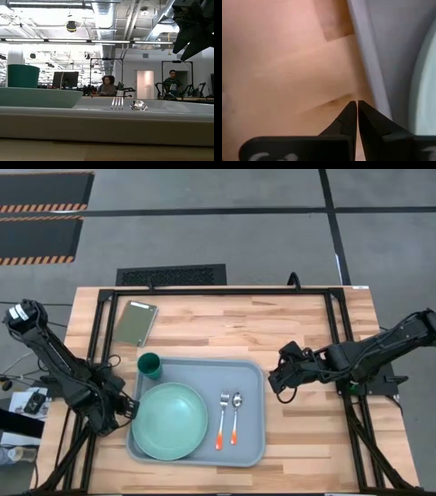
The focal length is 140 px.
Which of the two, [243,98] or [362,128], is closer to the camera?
[362,128]

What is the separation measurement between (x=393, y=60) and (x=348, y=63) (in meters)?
0.04

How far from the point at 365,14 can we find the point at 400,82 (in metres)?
0.07

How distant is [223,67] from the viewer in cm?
11.0

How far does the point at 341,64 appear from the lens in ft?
0.38

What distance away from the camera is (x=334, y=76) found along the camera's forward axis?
0.12m

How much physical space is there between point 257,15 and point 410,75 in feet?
0.43

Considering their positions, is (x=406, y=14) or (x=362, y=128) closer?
(x=362, y=128)

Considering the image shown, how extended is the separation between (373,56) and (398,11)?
0.04 meters

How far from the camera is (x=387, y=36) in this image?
113 millimetres

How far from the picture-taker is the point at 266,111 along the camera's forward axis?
11.5 cm

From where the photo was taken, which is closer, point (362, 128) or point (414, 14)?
point (362, 128)

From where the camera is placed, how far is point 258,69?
115mm

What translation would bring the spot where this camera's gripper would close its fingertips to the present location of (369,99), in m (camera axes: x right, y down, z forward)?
(0.014, -0.004, 0.013)

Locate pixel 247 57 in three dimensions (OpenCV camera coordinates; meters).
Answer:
(-0.060, -0.017, 0.113)

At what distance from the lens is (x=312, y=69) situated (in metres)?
0.12

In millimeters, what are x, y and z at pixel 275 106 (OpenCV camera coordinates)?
(-41, 20, 116)

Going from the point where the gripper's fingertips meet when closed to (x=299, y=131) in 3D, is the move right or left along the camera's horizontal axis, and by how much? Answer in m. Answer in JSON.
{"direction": "left", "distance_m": 0.045}

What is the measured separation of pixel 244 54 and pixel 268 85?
29 mm

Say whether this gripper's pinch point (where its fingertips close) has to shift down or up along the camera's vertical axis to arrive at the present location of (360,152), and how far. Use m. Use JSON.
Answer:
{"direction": "down", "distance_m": 0.047}

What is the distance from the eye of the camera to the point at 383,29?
0.368 feet

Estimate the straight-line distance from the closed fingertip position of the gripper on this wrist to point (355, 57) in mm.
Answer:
39

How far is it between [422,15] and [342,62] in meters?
0.08

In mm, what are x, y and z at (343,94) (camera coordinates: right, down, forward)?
(13, 12, 119)

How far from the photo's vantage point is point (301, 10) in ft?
0.37
